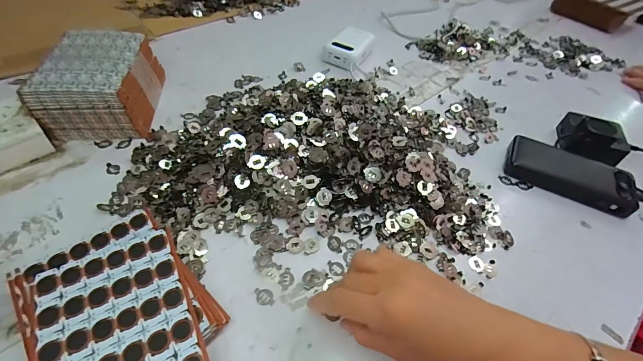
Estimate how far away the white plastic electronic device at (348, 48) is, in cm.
62.8
